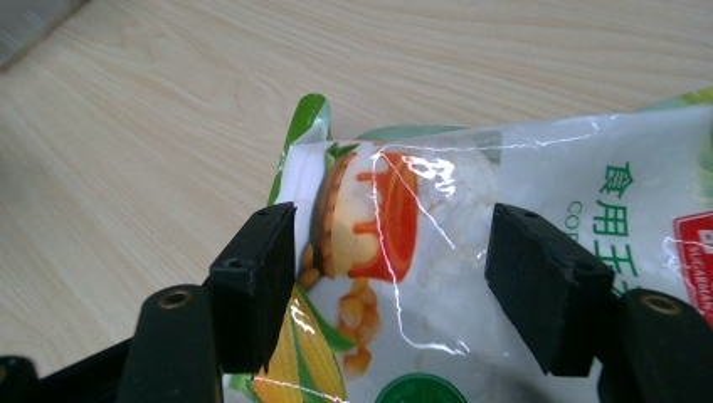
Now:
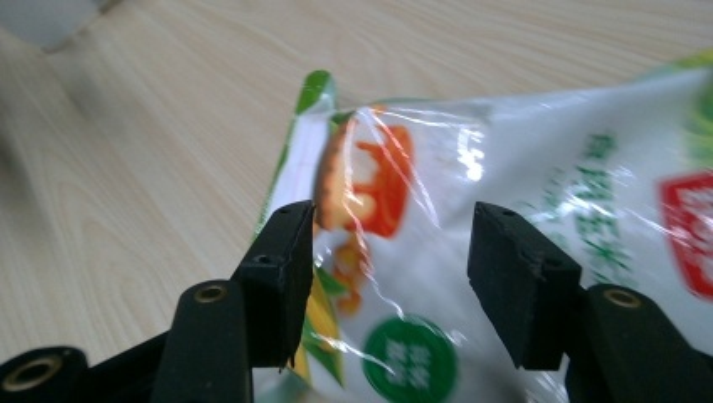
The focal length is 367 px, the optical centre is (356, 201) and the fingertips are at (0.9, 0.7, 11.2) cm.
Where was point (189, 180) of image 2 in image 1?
[91, 243]
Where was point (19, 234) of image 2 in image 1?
out of view
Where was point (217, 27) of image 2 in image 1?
[121, 80]
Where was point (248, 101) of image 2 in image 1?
[151, 154]
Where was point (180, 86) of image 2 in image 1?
[83, 143]
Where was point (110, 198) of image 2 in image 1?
[7, 271]
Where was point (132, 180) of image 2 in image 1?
[30, 247]
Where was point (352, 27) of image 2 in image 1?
[252, 72]
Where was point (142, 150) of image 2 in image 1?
[42, 214]
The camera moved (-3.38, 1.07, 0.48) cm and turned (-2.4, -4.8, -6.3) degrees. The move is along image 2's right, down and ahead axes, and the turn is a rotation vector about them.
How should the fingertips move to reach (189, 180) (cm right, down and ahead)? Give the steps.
Match in image 1: (91, 243)
Lens distortion: small
Without the rotation = (91, 243) rotated by (2.4, 4.8, 6.3) degrees = (134, 200)
Parallax in x = 134 - 189 = -55 px
Pixels from centre = 134 - 356 = -222 px
Depth = (focal length * move right - pixels from centre * move ahead) / parallax = (367 * (-3.38) - (-222) * 0.48) / (-55) = (-1240.46 - (-106.56)) / (-55) = -1133.9 / (-55) = 20.6 cm
Right of the camera = (x - centre x) * depth / focal length = (189 - 356) * 20.6 / 367 = -9.4 cm
Down from the camera = (y - centre y) * depth / focal length = (180 - 201) * 20.6 / 367 = -1.2 cm
From the fingertips = (right, down, depth) - fingertips = (-9.4, -1.2, 20.6) - (0.9, 0.7, 11.2) = (-10.3, -1.9, 9.4) cm
Between the fingers? no
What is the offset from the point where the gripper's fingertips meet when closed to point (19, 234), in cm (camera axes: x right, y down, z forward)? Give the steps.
Match in image 1: out of view, so can't triangulate
Estimated depth ≈ 21.8 cm
Right of the camera ≈ -20.2 cm
Down from the camera ≈ 2.0 cm
From the fingertips = (right, down, depth) - fingertips = (-20.2, 2.0, 21.8) - (0.9, 0.7, 11.2) = (-21.1, 1.3, 10.6) cm
Between the fingers? no
